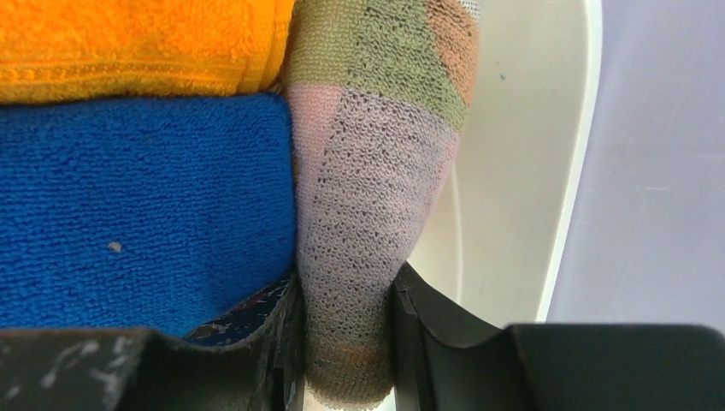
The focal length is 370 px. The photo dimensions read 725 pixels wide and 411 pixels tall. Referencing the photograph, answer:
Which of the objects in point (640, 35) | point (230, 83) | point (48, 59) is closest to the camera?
point (48, 59)

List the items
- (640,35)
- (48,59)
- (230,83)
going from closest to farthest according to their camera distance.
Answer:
(48,59) < (230,83) < (640,35)

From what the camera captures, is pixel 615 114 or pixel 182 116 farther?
pixel 615 114

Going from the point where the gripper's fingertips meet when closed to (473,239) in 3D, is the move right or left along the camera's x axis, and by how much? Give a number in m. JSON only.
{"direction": "right", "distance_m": 0.052}

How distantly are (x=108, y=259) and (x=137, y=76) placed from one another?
0.04 metres

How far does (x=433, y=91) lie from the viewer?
9.5 cm

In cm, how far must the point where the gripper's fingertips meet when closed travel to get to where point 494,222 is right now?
6.1

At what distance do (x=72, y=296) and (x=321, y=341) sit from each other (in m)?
0.06

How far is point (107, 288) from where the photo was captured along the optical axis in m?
0.08

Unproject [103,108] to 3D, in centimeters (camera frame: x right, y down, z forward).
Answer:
(-5.5, -2.1, 7.8)

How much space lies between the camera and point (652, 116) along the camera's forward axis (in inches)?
4.58

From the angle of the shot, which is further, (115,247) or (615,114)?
(615,114)

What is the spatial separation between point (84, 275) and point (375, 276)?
68 mm

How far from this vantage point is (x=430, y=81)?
94 millimetres

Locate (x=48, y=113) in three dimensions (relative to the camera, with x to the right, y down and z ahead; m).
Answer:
(-0.064, -0.019, 0.074)

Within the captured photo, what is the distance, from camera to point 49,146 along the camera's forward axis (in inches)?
2.84

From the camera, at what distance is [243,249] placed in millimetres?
96

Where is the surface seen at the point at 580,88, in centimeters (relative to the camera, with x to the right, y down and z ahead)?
(7.4, -4.1, 12.5)

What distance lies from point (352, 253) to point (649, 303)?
109mm

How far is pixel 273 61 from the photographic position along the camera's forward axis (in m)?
0.09

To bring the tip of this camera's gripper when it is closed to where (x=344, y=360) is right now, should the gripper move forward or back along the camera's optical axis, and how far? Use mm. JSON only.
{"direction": "back", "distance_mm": 40}

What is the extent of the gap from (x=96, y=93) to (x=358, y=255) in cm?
7.2

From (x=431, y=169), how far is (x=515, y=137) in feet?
0.18

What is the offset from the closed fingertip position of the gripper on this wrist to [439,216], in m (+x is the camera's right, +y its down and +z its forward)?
(0.037, -0.017, 0.011)

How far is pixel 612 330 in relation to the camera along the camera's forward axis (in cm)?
3.5

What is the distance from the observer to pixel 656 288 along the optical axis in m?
0.13
